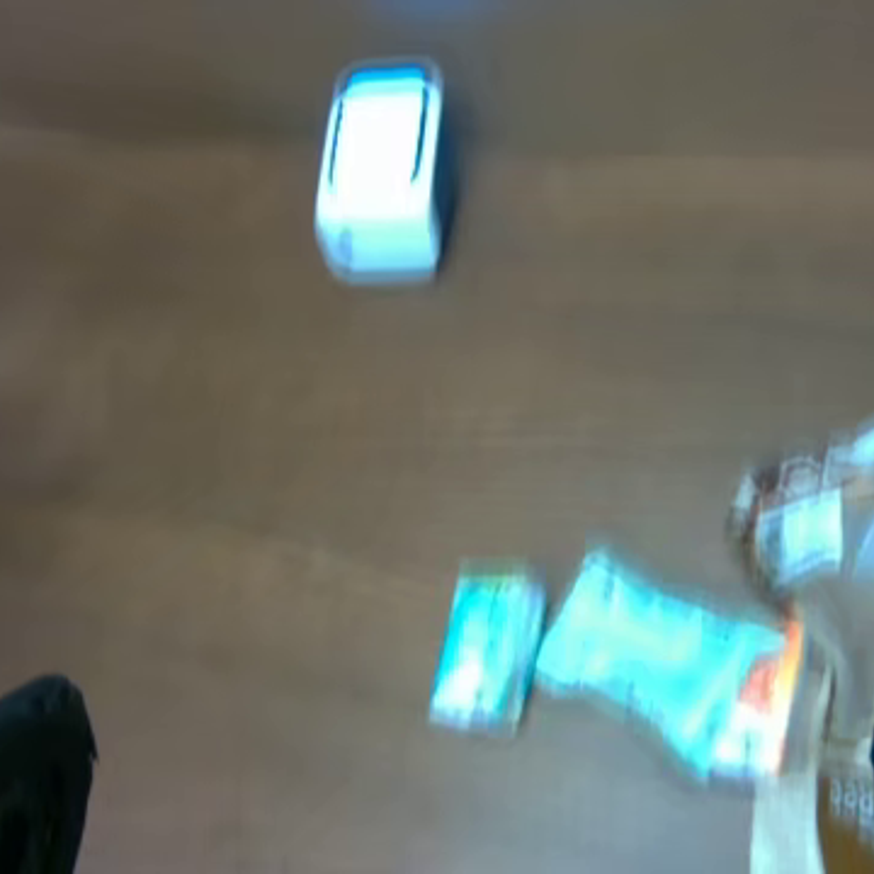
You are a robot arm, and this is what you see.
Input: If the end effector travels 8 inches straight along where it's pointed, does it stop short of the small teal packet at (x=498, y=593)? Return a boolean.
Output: True
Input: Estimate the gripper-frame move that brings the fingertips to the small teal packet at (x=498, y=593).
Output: 0.1 inches left; 7.6 inches down; 11.5 inches forward
